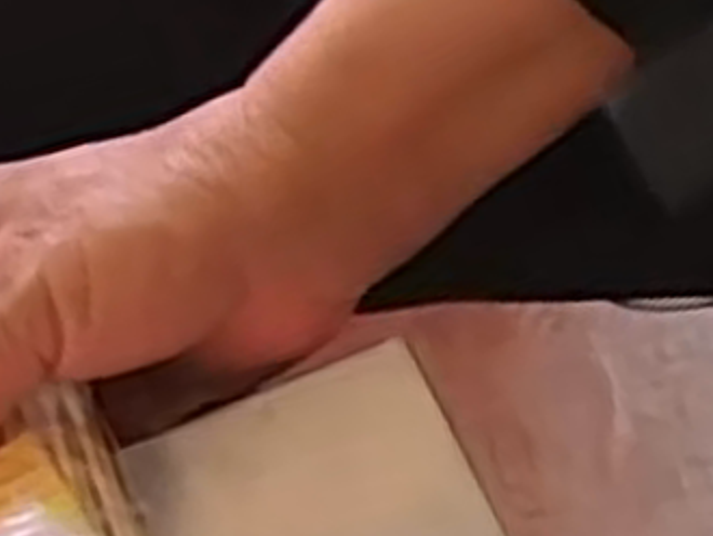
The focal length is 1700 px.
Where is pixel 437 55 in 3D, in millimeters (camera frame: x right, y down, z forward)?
(15, -40, 326)

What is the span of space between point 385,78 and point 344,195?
0.024 meters

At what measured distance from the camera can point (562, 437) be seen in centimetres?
81.7

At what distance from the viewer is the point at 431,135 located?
0.331 metres

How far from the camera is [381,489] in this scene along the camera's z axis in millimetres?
345

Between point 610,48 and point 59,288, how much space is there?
115 millimetres

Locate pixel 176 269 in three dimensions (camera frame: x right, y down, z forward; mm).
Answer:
(-35, 0, 329)

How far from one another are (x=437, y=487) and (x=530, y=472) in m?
0.477

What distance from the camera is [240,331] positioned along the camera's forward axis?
34.6cm

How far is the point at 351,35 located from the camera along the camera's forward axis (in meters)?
0.329

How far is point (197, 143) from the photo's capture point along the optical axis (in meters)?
0.334

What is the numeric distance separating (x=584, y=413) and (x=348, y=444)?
48.6 centimetres

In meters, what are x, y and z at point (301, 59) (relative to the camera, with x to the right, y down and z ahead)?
(-0.011, -0.040, 0.332)

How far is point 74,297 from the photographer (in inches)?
12.82

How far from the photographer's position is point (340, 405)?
13.91 inches

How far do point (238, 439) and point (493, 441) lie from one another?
475 millimetres

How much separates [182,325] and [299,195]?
0.035 meters

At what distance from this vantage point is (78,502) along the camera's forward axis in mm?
331
